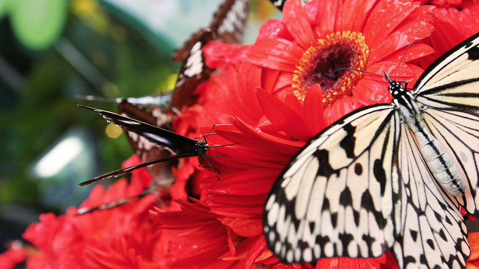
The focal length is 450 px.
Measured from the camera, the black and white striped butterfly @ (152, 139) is 144mm away.
